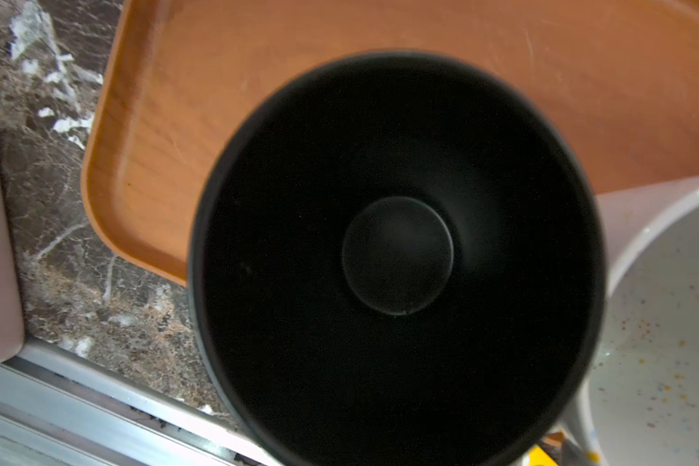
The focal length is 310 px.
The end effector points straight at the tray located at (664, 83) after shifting 13.8 cm to the right and 9.7 cm up.
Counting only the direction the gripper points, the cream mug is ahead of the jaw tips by 1.3 cm.
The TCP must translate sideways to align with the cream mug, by 11.1 cm to the right.
